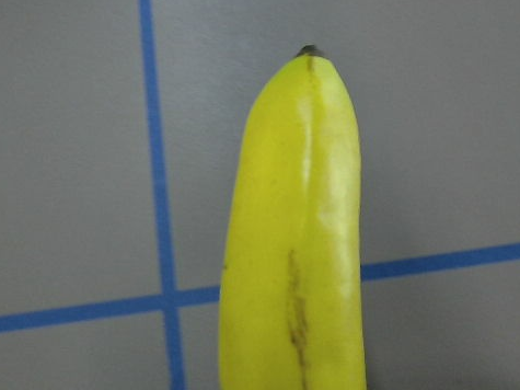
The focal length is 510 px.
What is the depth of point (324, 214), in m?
0.141
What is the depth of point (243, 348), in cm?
13.7
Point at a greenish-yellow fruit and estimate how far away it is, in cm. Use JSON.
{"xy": [290, 311], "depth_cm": 13.1}
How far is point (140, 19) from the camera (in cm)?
39.9
